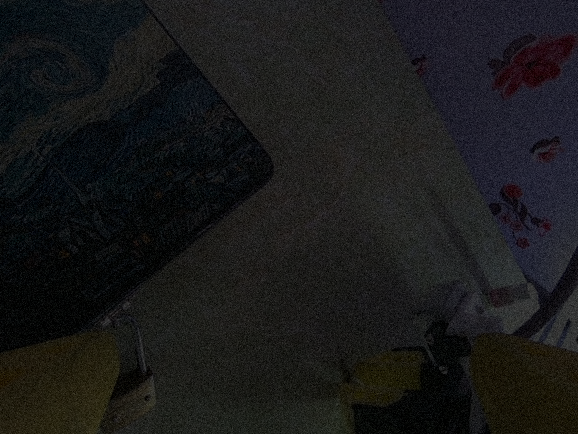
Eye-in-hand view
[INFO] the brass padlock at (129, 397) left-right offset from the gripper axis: 86 mm left
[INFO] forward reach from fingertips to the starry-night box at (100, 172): 77 mm
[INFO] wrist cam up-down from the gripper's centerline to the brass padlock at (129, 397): 102 mm down
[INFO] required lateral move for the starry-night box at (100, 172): left
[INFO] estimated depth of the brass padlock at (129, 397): 186 mm
